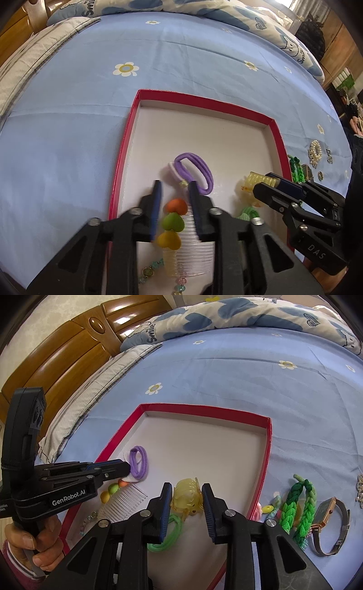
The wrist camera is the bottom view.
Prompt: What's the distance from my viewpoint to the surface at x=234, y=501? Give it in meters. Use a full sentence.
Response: The surface at x=234, y=501 appears at a camera distance of 0.124 meters.

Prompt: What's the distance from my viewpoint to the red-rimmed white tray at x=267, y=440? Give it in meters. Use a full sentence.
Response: The red-rimmed white tray at x=267, y=440 appears at a camera distance of 0.125 meters.

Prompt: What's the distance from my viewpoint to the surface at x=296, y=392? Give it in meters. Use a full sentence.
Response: The surface at x=296, y=392 appears at a camera distance of 0.163 meters.

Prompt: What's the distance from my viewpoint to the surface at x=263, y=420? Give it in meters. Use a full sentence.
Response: The surface at x=263, y=420 appears at a camera distance of 0.138 meters.

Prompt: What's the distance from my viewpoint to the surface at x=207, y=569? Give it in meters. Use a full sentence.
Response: The surface at x=207, y=569 appears at a camera distance of 0.093 meters.

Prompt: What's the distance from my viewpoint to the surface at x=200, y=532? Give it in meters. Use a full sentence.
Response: The surface at x=200, y=532 appears at a camera distance of 0.117 meters.

